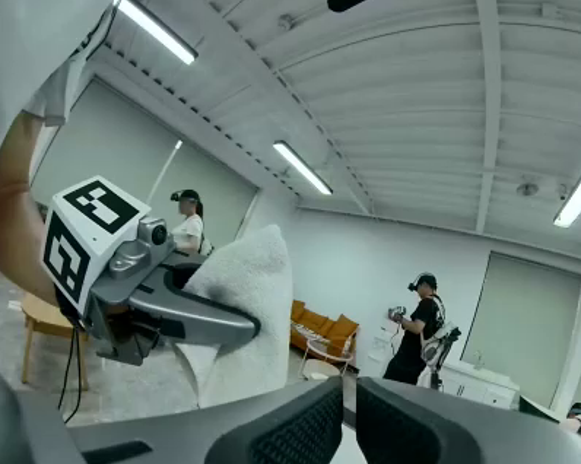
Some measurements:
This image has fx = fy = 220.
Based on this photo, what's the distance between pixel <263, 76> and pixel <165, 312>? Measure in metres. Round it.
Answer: about 2.58 metres
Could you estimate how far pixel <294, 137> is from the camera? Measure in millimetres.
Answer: about 3113 millimetres
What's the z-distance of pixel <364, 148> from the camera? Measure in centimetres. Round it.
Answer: about 261 centimetres
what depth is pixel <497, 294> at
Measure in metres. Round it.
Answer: about 2.26 metres
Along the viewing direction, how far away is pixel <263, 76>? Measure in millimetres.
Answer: about 2132 millimetres
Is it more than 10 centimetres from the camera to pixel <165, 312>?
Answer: yes
